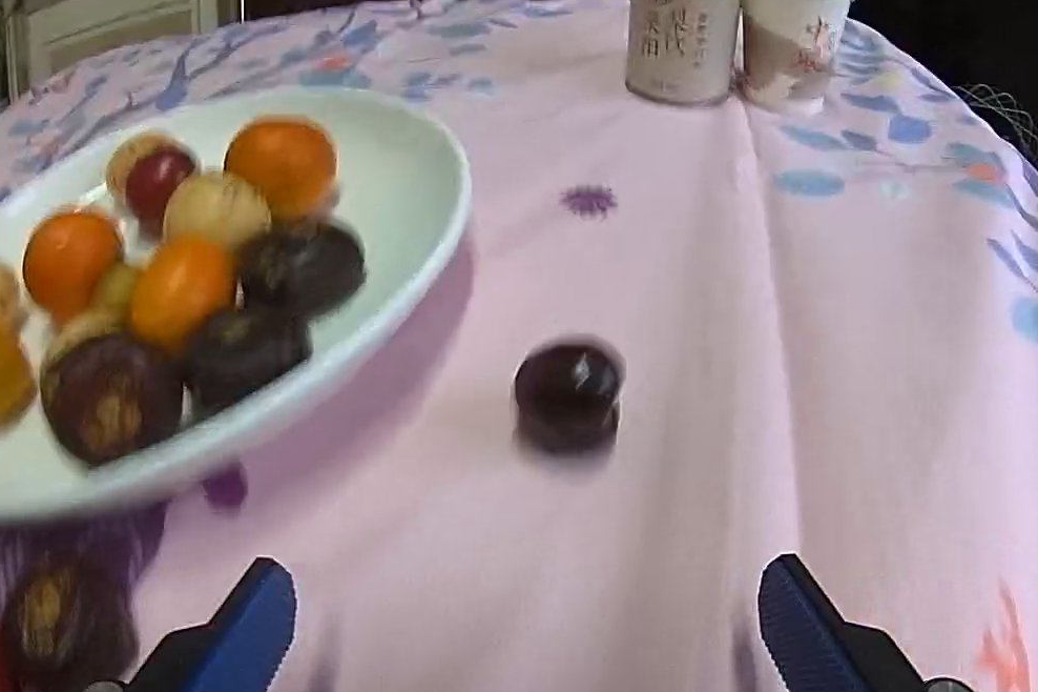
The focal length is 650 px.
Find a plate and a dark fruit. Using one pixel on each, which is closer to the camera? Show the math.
Plate: pixel (406, 185), depth ≈ 24.7 cm
Dark fruit: pixel (568, 385), depth ≈ 17.0 cm
Compare the depths: 17.0 < 24.7
Closer: dark fruit
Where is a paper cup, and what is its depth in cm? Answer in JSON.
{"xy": [790, 9], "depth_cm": 29.9}
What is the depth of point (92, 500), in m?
0.130
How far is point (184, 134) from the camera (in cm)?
28.7
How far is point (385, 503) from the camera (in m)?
0.171
